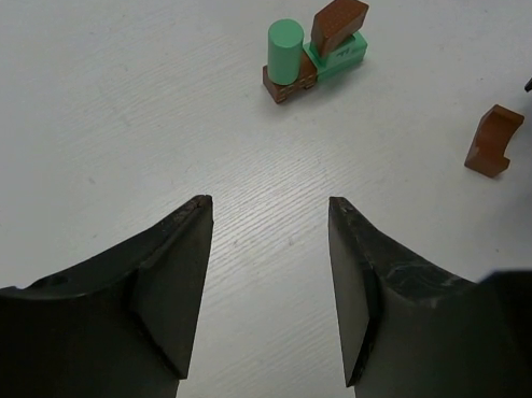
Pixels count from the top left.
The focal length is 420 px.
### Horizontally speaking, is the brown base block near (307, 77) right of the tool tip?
Yes

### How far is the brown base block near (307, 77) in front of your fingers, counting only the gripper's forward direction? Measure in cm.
23.5cm

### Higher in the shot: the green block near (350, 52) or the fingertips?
The green block near (350, 52)

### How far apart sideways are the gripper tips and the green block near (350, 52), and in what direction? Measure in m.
0.067m to the right

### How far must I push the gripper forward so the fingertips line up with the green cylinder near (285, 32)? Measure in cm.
21.6cm

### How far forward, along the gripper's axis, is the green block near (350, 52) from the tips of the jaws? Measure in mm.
251mm

